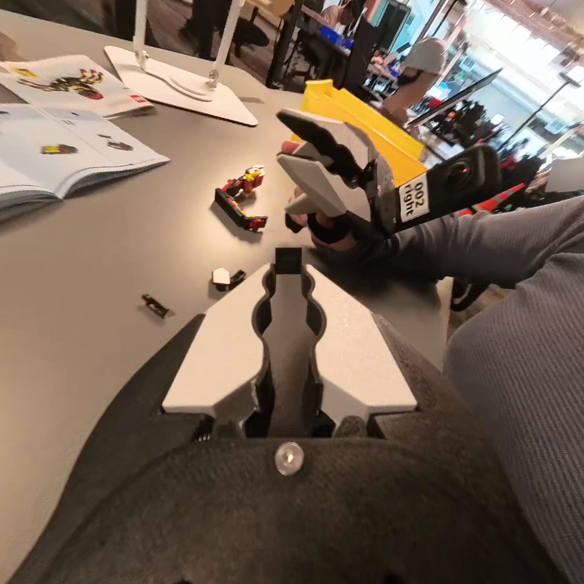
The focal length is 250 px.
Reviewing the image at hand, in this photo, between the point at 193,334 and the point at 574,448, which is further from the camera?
the point at 574,448

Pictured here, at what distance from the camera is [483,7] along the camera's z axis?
414.7cm

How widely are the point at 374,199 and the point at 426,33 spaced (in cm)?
635.2

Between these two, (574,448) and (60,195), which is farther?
(60,195)

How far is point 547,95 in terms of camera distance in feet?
13.672

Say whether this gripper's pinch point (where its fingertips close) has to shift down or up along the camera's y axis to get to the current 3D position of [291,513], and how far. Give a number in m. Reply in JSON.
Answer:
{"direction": "down", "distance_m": 0.054}

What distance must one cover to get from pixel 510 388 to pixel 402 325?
11.7cm

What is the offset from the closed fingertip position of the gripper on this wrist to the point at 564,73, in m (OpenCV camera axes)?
(4.454, -3.559, 3.855)

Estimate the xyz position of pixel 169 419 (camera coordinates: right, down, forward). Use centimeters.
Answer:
(-3.0, 3.2, 6.1)

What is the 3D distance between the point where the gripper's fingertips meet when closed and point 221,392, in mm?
97

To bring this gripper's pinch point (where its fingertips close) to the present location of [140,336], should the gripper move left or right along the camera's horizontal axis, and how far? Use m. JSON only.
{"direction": "left", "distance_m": 0.106}

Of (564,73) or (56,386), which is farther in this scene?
(564,73)

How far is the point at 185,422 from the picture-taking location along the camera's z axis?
2.37 inches

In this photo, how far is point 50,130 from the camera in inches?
8.96

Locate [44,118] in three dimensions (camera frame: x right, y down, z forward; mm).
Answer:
(-236, -166, 233)

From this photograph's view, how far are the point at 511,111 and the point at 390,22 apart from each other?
12.498 feet

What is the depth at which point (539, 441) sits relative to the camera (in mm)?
187

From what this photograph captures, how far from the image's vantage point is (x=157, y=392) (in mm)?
67

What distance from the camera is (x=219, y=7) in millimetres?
2011

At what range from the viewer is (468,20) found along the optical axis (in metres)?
4.265

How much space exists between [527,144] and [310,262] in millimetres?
6341

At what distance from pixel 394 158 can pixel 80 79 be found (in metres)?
0.486

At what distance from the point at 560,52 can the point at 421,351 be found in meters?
6.813

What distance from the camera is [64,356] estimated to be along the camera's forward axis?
147mm

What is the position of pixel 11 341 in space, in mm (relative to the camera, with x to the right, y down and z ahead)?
(-160, 28, 140)

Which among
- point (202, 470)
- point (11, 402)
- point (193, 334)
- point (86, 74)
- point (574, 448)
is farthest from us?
point (86, 74)

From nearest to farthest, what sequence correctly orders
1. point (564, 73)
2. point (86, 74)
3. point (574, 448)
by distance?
point (574, 448) → point (86, 74) → point (564, 73)
